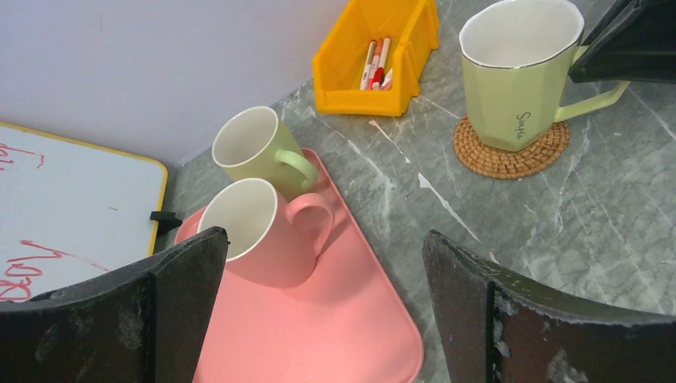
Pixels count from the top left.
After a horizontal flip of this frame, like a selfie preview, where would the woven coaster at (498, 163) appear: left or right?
left
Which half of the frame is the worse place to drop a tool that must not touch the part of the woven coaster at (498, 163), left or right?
right
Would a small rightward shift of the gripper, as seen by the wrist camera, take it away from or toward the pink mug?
away from
